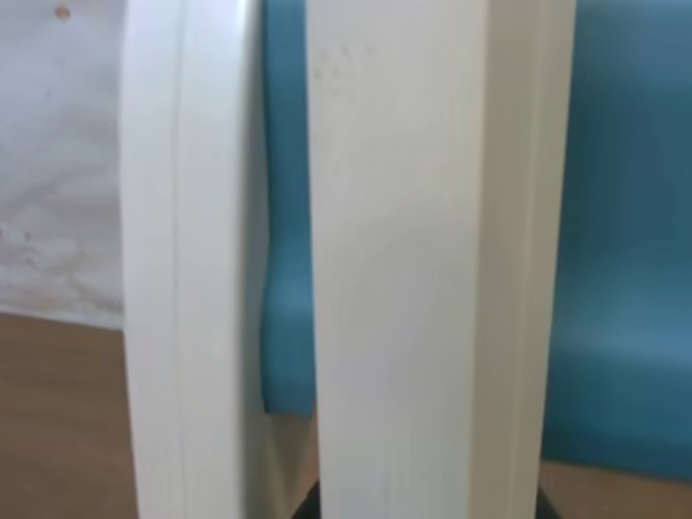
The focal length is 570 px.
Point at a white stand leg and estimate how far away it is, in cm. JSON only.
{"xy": [437, 63], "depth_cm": 5.3}
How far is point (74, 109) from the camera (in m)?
0.42
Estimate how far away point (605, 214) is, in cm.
7.7
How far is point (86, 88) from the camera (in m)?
0.41
